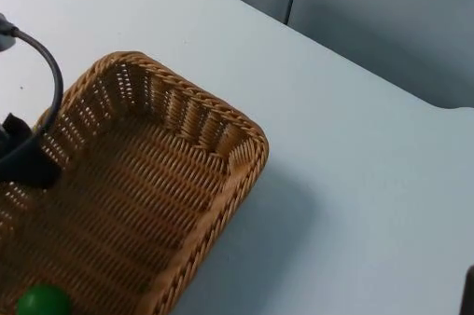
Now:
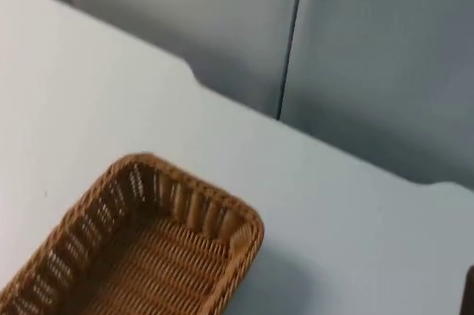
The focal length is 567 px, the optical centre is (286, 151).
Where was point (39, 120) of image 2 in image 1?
[17, 2]
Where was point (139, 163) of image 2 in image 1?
[127, 63]
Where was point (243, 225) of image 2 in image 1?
[244, 141]
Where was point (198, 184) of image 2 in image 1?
[195, 91]
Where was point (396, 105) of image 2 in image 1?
[423, 17]
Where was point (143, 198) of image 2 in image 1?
[132, 102]
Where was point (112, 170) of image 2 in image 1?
[96, 68]
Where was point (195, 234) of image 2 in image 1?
[190, 145]
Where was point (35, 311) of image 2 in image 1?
[9, 217]
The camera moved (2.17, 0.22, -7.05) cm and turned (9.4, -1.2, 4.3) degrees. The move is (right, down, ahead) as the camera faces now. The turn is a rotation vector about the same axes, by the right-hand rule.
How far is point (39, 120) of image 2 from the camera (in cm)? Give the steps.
Same point in image 1: (17, 2)
Lens distortion: small
With the camera's turn undone = (17, 2) rotated by (-9.4, 1.2, -4.3) degrees = (32, 118)
Shift in x = 32 - 39 = -7 px, too small to triangulate
Depth: about 74.6 cm
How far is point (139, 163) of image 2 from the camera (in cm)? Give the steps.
Same point in image 1: (127, 63)
Lens distortion: small
With the camera's turn undone = (127, 63) rotated by (-9.4, 1.2, -4.3) degrees = (139, 168)
Shift in y = 168 - 163 = 5 px, too small to triangulate
Depth: about 65.8 cm
